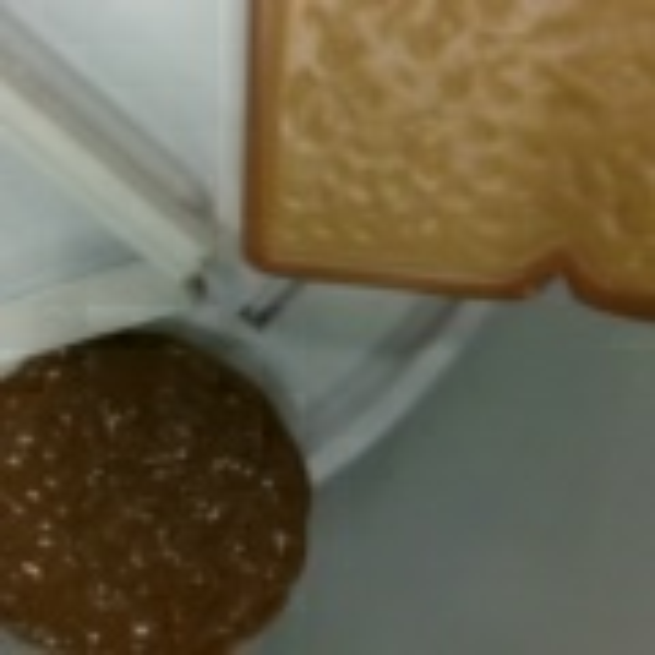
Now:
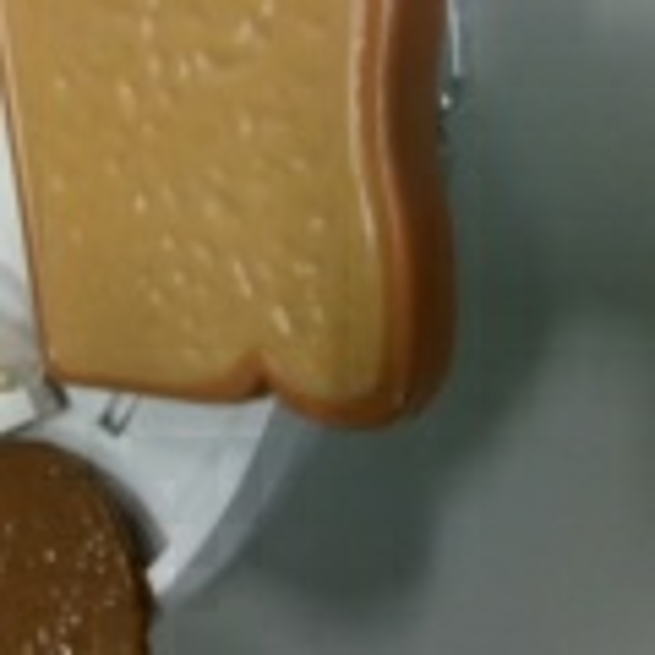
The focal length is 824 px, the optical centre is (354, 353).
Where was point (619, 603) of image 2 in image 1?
[596, 464]
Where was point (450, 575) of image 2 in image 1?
[448, 451]
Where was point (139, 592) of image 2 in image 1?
[302, 483]
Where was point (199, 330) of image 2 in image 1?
[490, 226]
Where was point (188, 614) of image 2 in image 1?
hidden
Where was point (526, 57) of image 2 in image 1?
out of view
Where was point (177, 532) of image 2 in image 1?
[349, 423]
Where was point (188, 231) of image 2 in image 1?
[501, 126]
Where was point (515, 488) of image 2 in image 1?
[516, 372]
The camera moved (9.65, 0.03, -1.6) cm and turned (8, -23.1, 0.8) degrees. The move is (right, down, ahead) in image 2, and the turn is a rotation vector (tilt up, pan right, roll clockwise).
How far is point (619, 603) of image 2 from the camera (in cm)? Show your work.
Same point in image 1: (596, 464)
Lens distortion: small
Without the rotation = (596, 464) rotated by (-8, 23.1, -0.8) degrees = (1054, 622)
Parallax in x = 1054 - 619 = 435 px
Pixels from centre = 1054 - 354 = 700 px
Depth = (focal length * move right - pixels from centre * move ahead) / parallax = (824 * 9.65 - 700 * (-1.6)) / 435 = (7951.6 - (-1120)) / 435 = 9071.6 / 435 = 20.9 cm
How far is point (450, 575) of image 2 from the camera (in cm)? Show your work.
Same point in image 1: (448, 451)
Lens distortion: small
Without the rotation = (448, 451) rotated by (-8, 23.1, -0.8) degrees = (834, 591)
Parallax in x = 834 - 450 = 384 px
Pixels from centre = 834 - 354 = 480 px
Depth = (focal length * move right - pixels from centre * move ahead) / parallax = (824 * 9.65 - 480 * (-1.6)) / 384 = (7951.6 - (-768)) / 384 = 8719.6 / 384 = 22.7 cm
